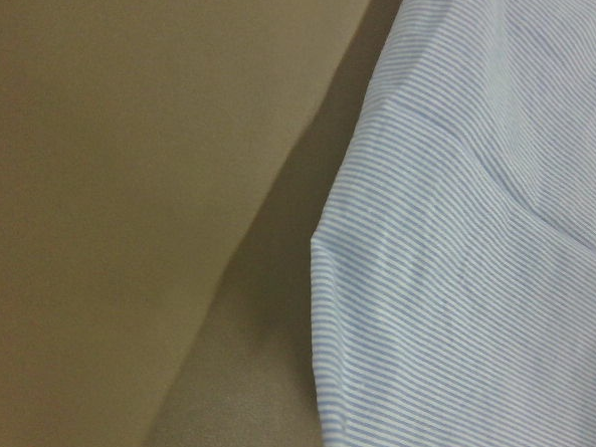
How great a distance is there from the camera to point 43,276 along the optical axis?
0.17 meters

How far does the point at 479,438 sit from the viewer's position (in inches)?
8.94

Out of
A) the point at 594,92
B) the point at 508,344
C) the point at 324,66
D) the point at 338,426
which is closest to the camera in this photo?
the point at 338,426

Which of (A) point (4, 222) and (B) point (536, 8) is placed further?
(B) point (536, 8)

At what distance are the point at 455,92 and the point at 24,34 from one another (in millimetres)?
186

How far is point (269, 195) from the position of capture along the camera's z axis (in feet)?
0.66

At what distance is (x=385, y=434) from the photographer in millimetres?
204

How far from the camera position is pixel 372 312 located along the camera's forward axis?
0.681 ft

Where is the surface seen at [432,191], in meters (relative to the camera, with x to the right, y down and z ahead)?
(0.064, -0.015, 0.220)

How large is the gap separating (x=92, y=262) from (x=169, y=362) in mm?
49

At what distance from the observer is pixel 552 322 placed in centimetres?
24.8

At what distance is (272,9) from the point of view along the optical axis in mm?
202

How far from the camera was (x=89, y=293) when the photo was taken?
0.584ft

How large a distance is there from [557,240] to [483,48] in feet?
0.36

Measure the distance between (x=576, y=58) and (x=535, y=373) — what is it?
0.562 feet

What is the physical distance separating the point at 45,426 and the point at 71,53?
139 millimetres

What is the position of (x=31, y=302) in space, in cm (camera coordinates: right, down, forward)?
(-9.8, 2.9, 17.1)

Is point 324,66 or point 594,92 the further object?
point 594,92

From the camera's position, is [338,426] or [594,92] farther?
[594,92]

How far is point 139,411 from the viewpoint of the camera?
0.18 m

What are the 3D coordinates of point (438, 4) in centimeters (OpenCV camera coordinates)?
(6.8, -10.6, 22.6)

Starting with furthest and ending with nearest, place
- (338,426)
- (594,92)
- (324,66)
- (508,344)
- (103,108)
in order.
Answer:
(594,92) > (508,344) > (324,66) > (103,108) > (338,426)

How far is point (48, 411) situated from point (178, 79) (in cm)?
13.6
